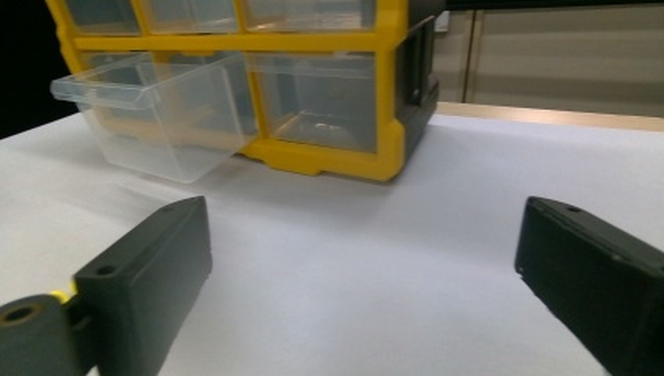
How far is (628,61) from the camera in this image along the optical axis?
110.9 centimetres

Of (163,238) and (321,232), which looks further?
(321,232)

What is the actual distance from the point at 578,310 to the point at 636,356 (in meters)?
0.01

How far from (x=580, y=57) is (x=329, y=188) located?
130.3 cm

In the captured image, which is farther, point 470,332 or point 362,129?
point 362,129

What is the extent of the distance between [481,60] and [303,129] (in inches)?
49.37

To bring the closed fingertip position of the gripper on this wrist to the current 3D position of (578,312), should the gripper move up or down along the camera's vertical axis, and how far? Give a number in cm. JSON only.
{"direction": "down", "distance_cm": 2.1}

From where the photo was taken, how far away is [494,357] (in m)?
0.15

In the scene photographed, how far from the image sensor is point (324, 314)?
0.603 feet

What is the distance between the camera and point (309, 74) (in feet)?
0.85

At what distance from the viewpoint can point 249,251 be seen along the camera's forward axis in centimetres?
23.2

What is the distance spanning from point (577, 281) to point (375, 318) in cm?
11.9

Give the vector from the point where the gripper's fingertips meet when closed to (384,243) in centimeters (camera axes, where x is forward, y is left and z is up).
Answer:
(11.3, -2.6, -3.1)

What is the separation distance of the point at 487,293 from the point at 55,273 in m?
0.28

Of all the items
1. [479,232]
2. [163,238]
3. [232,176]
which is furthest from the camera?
[232,176]

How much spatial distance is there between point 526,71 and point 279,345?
141.8 centimetres

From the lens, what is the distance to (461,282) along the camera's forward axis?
0.19 meters

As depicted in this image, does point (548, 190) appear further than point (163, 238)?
Yes

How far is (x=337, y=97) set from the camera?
272 mm

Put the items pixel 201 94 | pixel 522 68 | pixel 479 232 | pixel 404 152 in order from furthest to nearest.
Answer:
pixel 522 68
pixel 404 152
pixel 201 94
pixel 479 232

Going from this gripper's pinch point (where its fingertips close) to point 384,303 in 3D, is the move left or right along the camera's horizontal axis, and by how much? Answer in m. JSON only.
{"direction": "right", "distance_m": 0.020}

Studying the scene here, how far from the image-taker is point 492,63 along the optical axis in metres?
1.30

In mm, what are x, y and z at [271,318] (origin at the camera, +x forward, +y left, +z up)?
(184, 32, -71)

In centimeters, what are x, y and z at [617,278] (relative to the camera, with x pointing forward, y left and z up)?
(6.5, -5.5, -1.7)

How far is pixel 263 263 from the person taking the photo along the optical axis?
0.22m

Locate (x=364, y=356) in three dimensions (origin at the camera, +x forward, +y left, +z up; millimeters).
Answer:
(161, -16, -81)

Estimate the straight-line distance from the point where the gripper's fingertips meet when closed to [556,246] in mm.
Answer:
56
